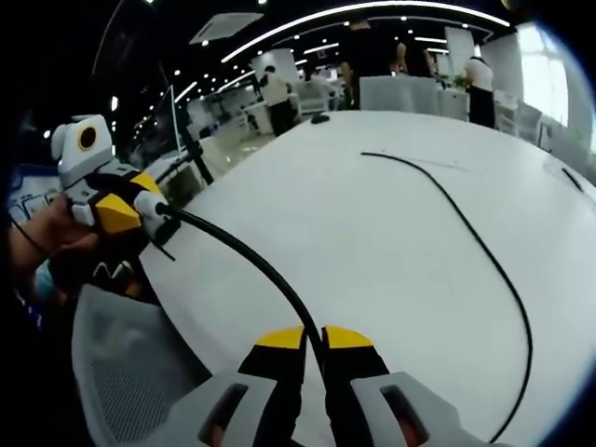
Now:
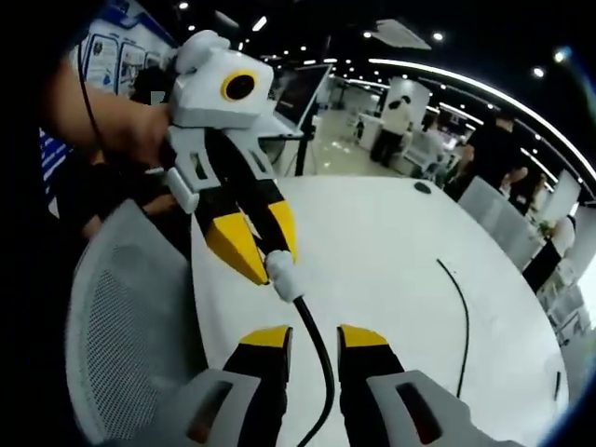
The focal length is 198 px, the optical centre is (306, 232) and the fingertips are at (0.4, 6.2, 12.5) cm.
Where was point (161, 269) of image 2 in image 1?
[137, 322]
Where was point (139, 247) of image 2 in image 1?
[110, 316]
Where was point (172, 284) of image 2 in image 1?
[155, 332]
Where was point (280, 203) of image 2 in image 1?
[141, 175]
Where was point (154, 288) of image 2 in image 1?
[143, 348]
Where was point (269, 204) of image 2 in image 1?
[131, 179]
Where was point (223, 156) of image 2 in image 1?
[100, 182]
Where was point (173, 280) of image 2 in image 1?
[153, 328]
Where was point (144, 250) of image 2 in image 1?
[116, 315]
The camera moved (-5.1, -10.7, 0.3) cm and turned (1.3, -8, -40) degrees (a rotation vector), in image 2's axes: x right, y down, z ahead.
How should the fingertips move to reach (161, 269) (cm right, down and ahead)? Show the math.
Match in image 1: (137, 322)
Lens distortion: too large to triangulate
Depth ≈ 24.3 cm
Right of the camera ≈ -22.6 cm
Down from the camera ≈ 5.8 cm
From the fingertips = (right, down, depth) − fingertips = (-22.6, 5.8, 24.3) − (0.4, 6.2, 12.5) = (-23.0, -0.4, 11.8) cm
Would closing now pinch that exact spot? no
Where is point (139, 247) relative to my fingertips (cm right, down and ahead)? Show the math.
Match in image 1: (110, 316)
Lens distortion: too large to triangulate
Depth ≈ 20.4 cm
Right of the camera ≈ -23.7 cm
Down from the camera ≈ 2.1 cm
From the fingertips = (right, down, depth) − fingertips = (-23.7, 2.1, 20.4) − (0.4, 6.2, 12.5) = (-24.1, -4.1, 7.9) cm
Would closing now pinch that exact spot? no
